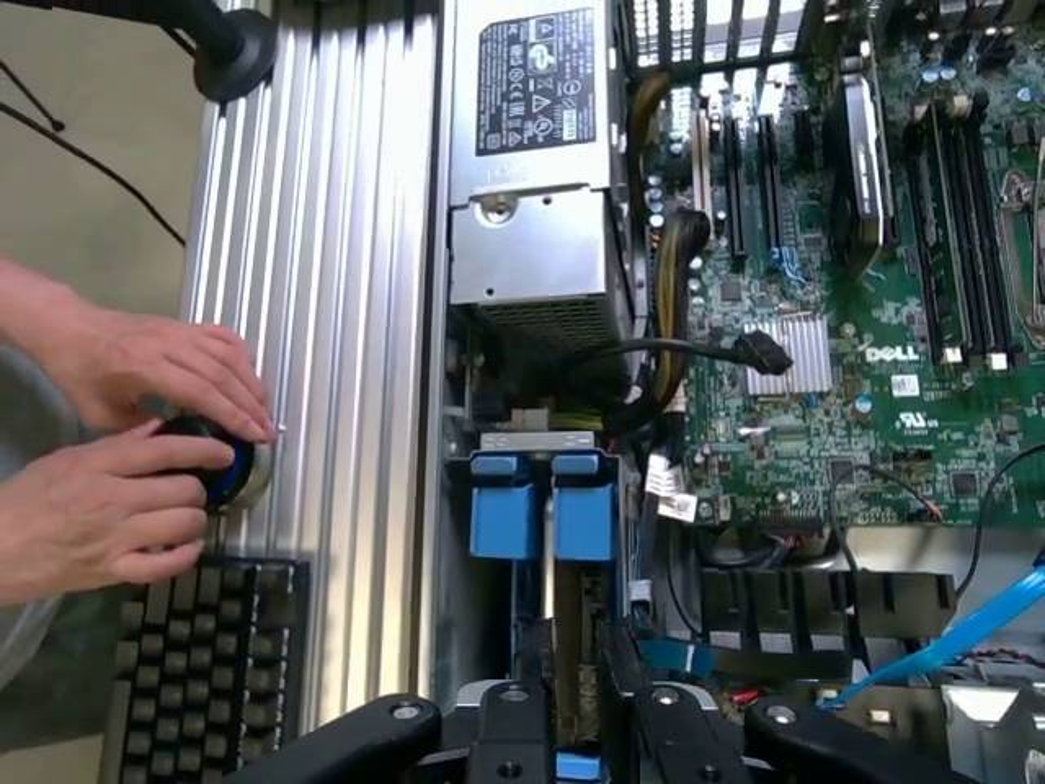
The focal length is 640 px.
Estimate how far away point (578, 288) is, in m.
0.247
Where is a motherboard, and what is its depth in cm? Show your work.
Pixel: (911, 325)
Edges: (844, 57), (844, 520)
Size in pixels = 520 − 57 = 463 px
Actual size ≈ 24.4 cm
Depth = focal length × actual size ÷ size in pixels = 640 × 24.4 ÷ 463 = 33.7 cm
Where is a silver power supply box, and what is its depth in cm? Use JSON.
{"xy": [539, 191], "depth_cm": 25.9}
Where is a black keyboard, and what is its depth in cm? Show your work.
Pixel: (213, 645)
Edges: (117, 666), (301, 680)
Size in pixels = √((301 − 117)² + (680 − 666)²) = 185 px
Actual size ≈ 12.2 cm
Depth = focal length × actual size ÷ size in pixels = 640 × 12.2 ÷ 185 = 42.2 cm
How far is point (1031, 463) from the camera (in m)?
0.328
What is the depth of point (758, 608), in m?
0.275
